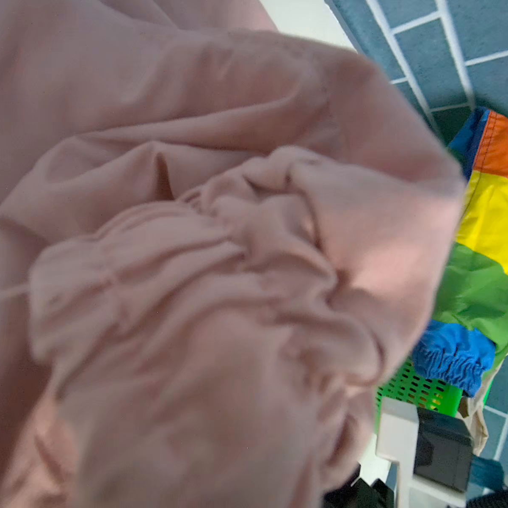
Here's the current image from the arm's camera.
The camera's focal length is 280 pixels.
Using the gripper's own axes, the move from the fingertips to the rainbow-striped shorts at (499, 220) is 26.6 cm right, 1.0 cm up and 19.3 cm forward.
